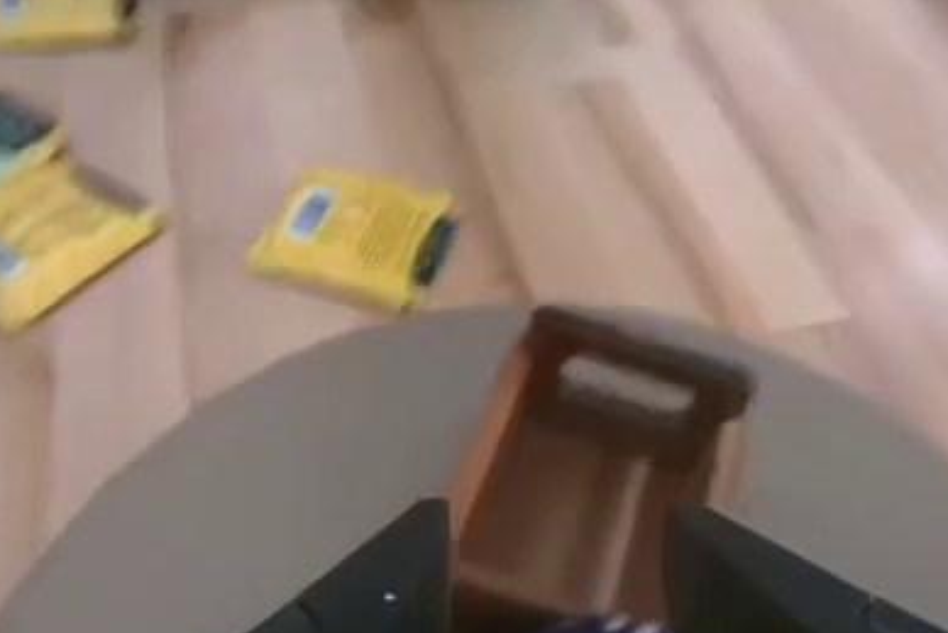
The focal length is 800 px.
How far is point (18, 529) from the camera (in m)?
0.253
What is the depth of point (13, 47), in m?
0.388
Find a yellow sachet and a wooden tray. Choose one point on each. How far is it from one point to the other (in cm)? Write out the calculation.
Yellow sachet: pixel (18, 245), depth ~ 30.9 cm
Wooden tray: pixel (604, 441), depth ~ 27.3 cm
Offset in the image plane ~ 23.7 cm
Depth offset = 30.9 - 27.3 = 3.6 cm
Straight-line distance = sqrt(offset in the image plane**2 + depth offset**2) = sqrt(23.7**2 + 3.6**2) = 24.0 cm
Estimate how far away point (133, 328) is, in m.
0.301
